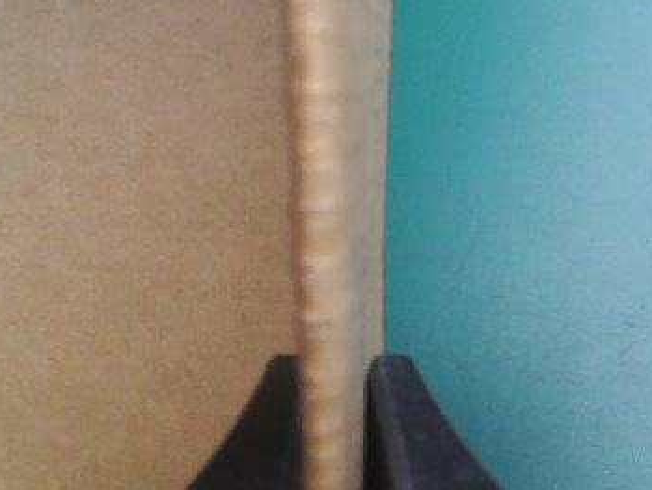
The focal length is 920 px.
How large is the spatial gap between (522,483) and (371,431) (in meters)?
0.321

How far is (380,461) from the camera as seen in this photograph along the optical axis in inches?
3.77

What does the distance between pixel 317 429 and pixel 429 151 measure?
0.378 m

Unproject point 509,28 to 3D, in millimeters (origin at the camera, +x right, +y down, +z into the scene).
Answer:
(95, -112, 469)

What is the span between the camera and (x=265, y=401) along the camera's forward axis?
105mm

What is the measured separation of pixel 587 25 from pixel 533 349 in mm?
168

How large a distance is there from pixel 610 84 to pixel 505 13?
6.6 cm

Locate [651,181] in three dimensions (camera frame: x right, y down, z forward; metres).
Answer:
(0.152, -0.030, 0.429)

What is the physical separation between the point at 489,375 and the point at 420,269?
6.0 centimetres

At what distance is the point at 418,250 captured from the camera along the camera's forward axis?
0.446 m

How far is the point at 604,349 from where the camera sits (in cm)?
41.1

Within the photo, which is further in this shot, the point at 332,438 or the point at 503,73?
the point at 503,73

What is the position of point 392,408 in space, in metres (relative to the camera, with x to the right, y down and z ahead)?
(0.007, 0.018, 0.103)

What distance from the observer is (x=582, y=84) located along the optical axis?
1.481 feet

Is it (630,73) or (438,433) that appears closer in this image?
(438,433)

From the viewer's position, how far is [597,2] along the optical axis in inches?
18.16

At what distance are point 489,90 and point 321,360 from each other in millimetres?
392

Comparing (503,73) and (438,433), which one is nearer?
(438,433)

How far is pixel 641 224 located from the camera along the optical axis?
42.4 centimetres

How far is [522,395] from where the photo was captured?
413 millimetres

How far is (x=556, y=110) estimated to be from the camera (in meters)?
0.451
